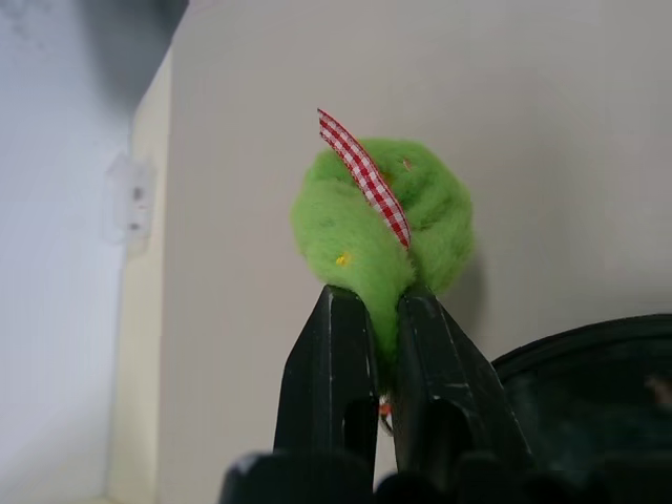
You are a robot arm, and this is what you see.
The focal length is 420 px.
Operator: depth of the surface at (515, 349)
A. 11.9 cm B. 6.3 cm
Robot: A
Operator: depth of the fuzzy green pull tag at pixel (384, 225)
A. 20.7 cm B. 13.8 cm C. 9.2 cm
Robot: C
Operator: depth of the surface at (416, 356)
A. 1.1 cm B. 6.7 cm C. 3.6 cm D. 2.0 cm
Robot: B
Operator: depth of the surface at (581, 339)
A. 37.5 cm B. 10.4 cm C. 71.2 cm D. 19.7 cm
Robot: B
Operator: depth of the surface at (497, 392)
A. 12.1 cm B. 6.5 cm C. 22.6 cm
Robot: B
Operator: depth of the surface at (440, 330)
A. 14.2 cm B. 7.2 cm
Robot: B
